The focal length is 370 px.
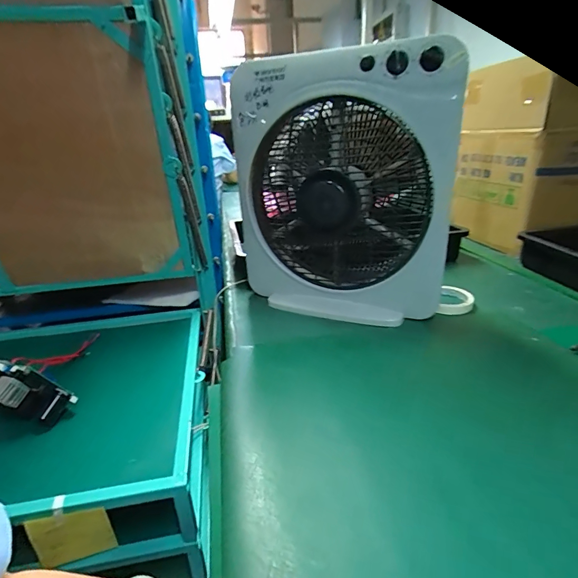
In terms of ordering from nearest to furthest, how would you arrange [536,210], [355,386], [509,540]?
[509,540] < [355,386] < [536,210]

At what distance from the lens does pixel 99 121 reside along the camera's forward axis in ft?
2.305

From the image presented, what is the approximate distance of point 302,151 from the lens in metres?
0.629

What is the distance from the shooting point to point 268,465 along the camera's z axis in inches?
15.30

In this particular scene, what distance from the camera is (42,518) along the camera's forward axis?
47.5cm

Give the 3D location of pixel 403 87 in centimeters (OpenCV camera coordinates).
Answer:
(15.6, -27.5, 51.1)

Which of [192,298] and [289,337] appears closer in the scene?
[289,337]

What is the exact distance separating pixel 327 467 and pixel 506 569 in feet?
0.542

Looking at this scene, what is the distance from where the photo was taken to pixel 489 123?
93.9cm

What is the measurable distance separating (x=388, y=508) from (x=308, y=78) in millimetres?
590

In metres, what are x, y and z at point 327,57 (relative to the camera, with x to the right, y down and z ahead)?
(0.055, -0.332, 0.536)

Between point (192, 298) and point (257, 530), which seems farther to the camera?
point (192, 298)

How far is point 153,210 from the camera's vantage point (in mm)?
805

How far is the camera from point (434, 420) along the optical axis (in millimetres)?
430

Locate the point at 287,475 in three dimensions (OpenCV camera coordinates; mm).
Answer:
(-2, 190, 380)

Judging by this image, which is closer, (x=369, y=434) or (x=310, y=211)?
(x=369, y=434)

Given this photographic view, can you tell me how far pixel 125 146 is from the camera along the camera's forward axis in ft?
2.385

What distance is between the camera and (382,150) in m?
0.574

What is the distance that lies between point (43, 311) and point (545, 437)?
3.720ft

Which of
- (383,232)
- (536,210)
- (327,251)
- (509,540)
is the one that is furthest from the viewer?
(536,210)

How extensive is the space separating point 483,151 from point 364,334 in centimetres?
71.7

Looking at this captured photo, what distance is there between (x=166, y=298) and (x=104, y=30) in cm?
61.3

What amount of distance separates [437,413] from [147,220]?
68.2 cm
